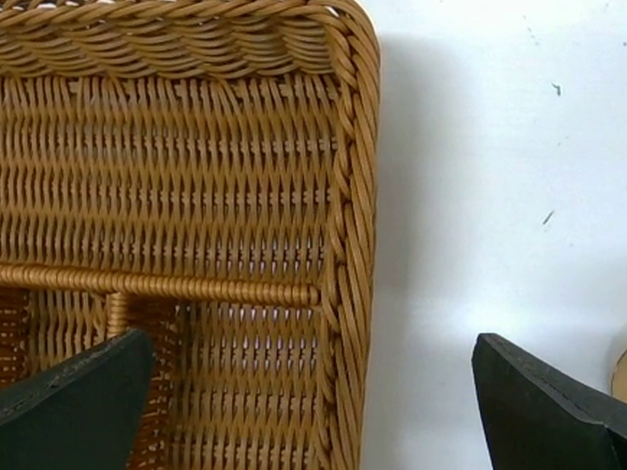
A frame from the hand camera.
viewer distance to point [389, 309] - 26.5 cm
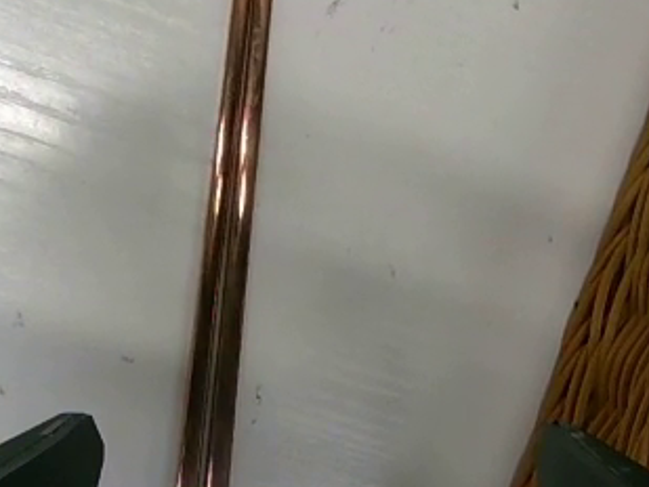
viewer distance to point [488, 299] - 23.3 cm
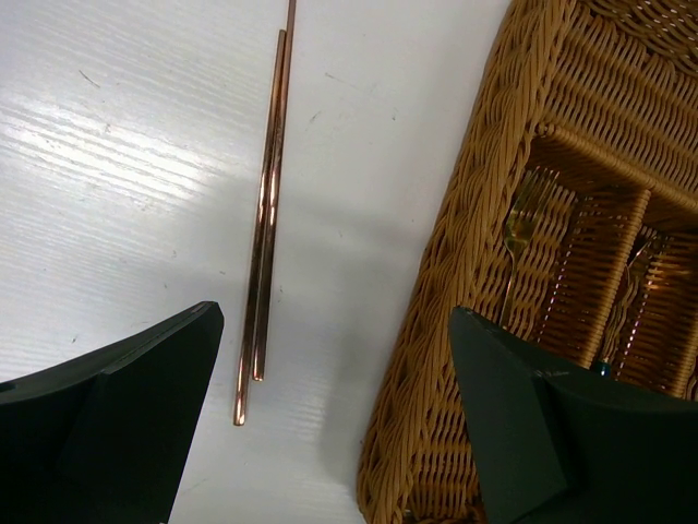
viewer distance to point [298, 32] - 24.0 cm
